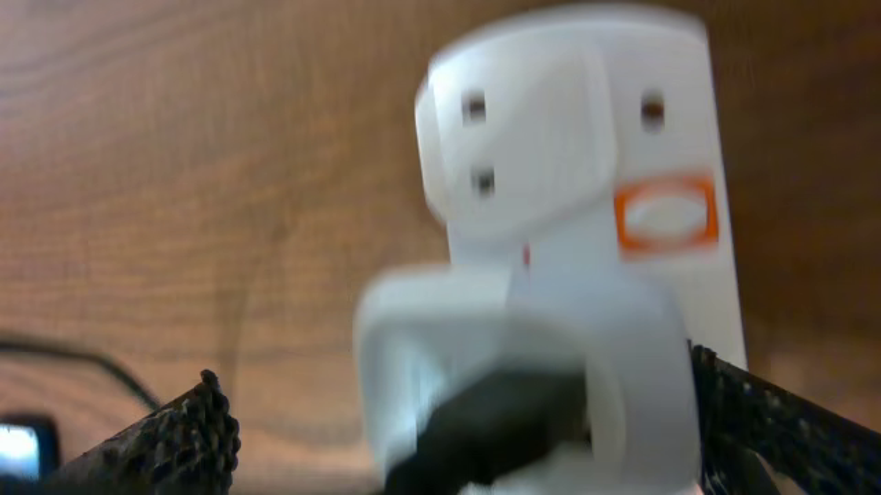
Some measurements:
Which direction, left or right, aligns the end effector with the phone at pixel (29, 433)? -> left
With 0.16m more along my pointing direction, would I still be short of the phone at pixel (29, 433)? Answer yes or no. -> no
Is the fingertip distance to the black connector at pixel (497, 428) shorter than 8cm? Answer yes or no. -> yes
